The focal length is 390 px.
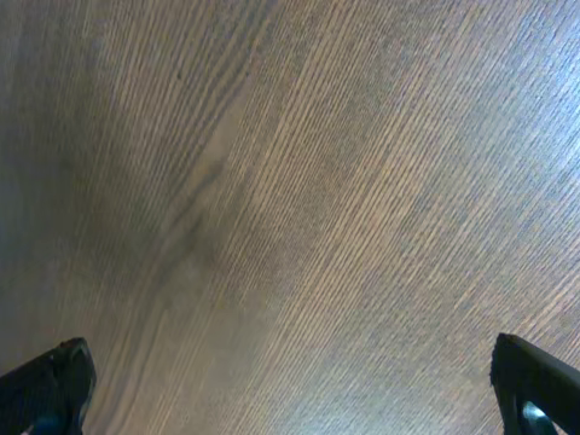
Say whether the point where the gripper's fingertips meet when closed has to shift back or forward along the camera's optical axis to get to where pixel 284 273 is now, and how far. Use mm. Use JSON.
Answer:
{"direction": "forward", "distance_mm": 127}

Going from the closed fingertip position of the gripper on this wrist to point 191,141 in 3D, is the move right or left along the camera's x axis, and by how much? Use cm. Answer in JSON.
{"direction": "left", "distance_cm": 5.1}

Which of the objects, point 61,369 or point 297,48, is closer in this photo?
point 61,369

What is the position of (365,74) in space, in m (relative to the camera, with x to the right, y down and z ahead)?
(0.035, -0.067, 0.184)

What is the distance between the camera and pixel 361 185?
0.652 feet

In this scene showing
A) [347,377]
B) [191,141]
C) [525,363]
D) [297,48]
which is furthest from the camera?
[347,377]

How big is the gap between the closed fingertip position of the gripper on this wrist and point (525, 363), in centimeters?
5.3

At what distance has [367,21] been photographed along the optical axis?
177 millimetres

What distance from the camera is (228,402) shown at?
0.842 feet

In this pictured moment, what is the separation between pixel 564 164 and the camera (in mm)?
178

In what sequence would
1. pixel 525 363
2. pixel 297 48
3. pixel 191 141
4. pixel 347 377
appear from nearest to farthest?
pixel 525 363
pixel 297 48
pixel 191 141
pixel 347 377

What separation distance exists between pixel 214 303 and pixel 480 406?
16.3 cm

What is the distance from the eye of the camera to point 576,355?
0.202m

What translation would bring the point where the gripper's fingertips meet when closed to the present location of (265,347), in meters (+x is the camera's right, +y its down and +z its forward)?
(-0.013, 0.045, 0.144)

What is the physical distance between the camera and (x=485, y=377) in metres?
0.215

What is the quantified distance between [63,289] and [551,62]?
30.2 cm

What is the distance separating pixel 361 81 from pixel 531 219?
104 millimetres

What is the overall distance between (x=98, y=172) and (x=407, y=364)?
0.690 feet

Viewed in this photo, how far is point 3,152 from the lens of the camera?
0.780 ft

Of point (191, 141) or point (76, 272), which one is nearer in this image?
point (191, 141)

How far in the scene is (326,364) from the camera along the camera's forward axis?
23.3cm

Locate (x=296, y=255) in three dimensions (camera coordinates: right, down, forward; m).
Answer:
(0.004, 0.021, 0.217)

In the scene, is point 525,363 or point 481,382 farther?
point 481,382

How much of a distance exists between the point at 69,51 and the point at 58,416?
19.8 cm

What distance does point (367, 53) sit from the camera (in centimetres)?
18.1

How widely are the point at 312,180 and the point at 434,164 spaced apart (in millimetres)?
60

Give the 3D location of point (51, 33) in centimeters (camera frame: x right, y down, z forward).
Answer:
(-13.1, -10.1, 20.9)
